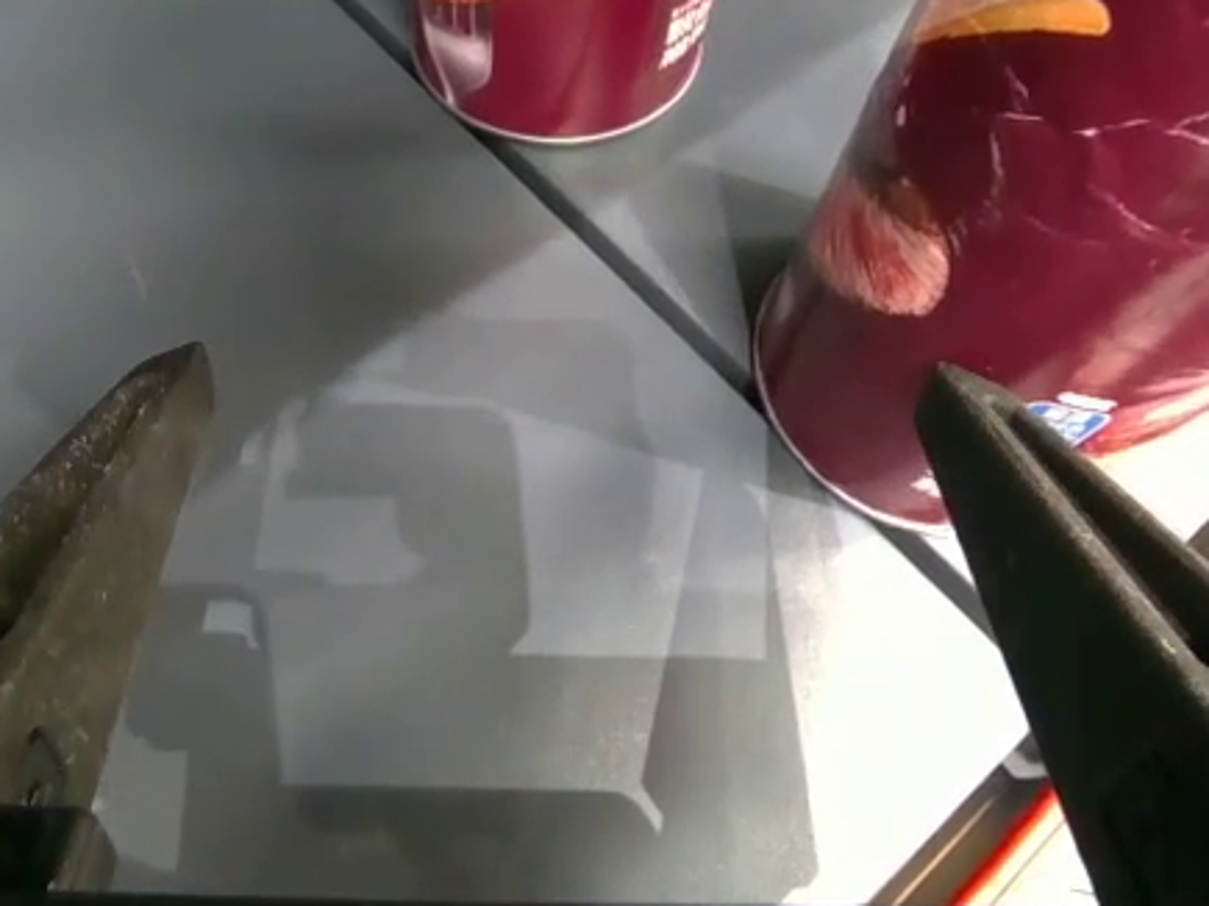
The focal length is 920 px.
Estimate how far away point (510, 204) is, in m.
0.194
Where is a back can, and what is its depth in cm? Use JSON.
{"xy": [560, 26], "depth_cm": 17.4}
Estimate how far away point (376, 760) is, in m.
0.145
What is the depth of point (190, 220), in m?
0.192
